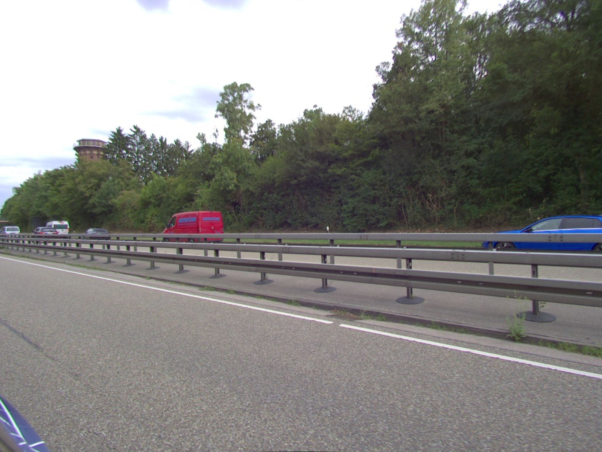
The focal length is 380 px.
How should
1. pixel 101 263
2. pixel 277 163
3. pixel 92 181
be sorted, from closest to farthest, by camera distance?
1. pixel 101 263
2. pixel 277 163
3. pixel 92 181

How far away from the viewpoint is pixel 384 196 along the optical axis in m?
25.8

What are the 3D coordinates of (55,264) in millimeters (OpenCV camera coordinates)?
(-11452, 1763, 17603)

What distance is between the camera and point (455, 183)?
2539 centimetres

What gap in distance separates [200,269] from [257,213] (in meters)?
23.3

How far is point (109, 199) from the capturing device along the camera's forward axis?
201 feet

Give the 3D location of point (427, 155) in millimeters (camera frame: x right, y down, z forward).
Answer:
(8928, -4851, 26475)

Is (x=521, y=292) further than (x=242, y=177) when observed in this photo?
No

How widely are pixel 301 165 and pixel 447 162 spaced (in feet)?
37.9

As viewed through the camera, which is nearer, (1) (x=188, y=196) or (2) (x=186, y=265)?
(2) (x=186, y=265)

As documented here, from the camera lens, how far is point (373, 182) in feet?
88.1

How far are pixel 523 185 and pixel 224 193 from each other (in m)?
27.2

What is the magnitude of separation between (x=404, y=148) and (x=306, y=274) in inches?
816

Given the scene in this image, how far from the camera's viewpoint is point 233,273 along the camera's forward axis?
1132cm

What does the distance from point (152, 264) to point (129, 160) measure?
65.5 metres

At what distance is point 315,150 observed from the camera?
29871 mm

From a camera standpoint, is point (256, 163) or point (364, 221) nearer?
point (364, 221)

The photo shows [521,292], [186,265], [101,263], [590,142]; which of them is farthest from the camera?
[590,142]

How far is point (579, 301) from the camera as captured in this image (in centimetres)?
489

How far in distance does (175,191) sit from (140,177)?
98.1 feet

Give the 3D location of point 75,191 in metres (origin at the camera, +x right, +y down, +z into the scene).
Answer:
(-40.40, -5.98, 67.47)

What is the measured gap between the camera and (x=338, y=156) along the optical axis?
31.7 m

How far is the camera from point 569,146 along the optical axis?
19.9 metres
